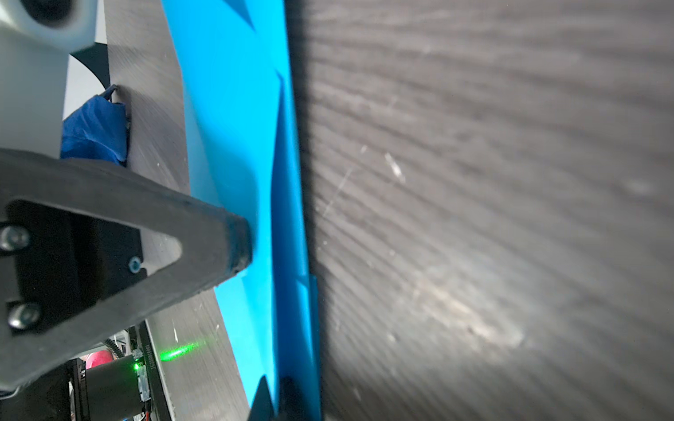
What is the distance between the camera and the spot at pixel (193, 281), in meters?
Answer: 0.078
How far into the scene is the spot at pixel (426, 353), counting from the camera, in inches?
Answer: 2.2
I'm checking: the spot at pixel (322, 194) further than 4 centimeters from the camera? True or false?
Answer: true
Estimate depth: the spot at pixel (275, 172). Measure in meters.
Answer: 0.079
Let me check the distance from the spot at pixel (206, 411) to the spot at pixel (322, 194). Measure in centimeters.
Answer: 17.4
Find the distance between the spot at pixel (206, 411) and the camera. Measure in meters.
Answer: 0.170
